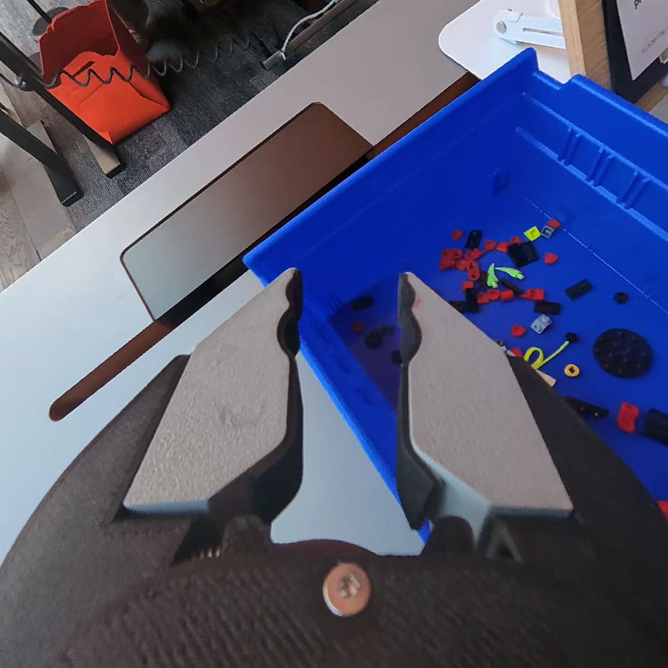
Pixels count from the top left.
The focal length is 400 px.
The estimated depth of point (218, 205) from the camera is 0.385 metres.
The estimated depth of point (354, 473) from the camera is 0.275 metres.
The estimated depth of point (208, 256) from the camera is 0.368 metres.
The estimated depth of point (188, 349) from the camera is 0.344 metres.
The estimated depth of point (287, 336) from the camera is 0.103 metres.
The estimated depth of point (190, 154) from the camera is 0.418 metres.
The camera sees point (275, 406) at a depth of 0.082 metres.
The real-world distance between point (188, 349) and point (275, 406) is approximately 0.284 metres.
